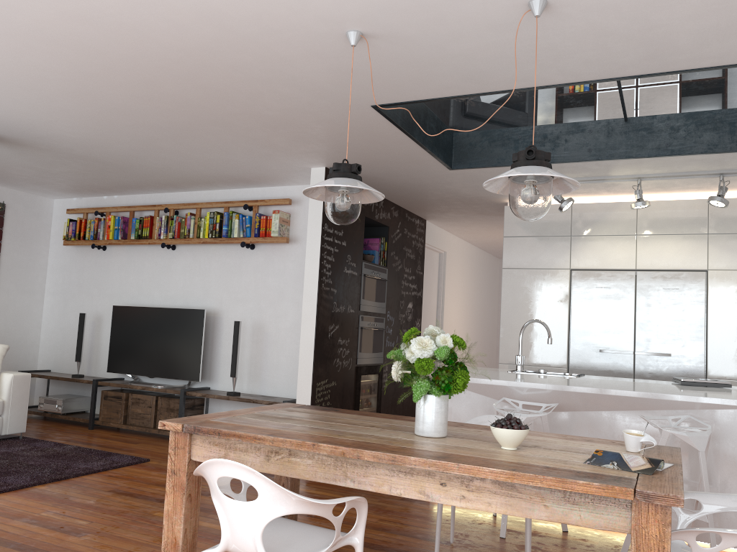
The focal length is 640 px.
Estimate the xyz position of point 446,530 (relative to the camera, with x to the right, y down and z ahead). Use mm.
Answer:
(459, 1498, 3748)

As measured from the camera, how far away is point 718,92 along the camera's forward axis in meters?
4.13

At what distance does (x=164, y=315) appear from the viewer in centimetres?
643

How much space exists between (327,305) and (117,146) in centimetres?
213

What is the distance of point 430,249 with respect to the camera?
7.97 m

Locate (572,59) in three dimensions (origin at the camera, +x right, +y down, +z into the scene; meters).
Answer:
(0.99, -1.05, 3.09)

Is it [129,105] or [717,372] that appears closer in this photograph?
[129,105]

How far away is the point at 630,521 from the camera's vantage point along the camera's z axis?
1.85m

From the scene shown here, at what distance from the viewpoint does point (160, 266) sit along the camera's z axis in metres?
6.77

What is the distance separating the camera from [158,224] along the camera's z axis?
662 cm

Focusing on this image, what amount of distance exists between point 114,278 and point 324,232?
9.74 feet

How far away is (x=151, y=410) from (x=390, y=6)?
191 inches

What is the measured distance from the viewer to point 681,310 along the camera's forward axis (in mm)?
5495

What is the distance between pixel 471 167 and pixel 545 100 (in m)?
0.88

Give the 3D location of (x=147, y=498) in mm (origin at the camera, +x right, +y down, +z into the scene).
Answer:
(-1415, 1424, 4080)

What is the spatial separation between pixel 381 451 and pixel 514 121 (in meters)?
3.42

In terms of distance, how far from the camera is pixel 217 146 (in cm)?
496

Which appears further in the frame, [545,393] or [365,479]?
[545,393]

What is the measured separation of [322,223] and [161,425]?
301 centimetres

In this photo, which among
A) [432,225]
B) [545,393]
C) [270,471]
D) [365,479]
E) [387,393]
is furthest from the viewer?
[432,225]

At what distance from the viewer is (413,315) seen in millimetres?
7253

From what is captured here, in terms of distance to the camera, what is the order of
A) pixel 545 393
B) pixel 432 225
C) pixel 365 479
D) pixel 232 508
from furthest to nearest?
pixel 432 225 → pixel 545 393 → pixel 365 479 → pixel 232 508

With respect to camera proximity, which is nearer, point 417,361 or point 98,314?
point 417,361
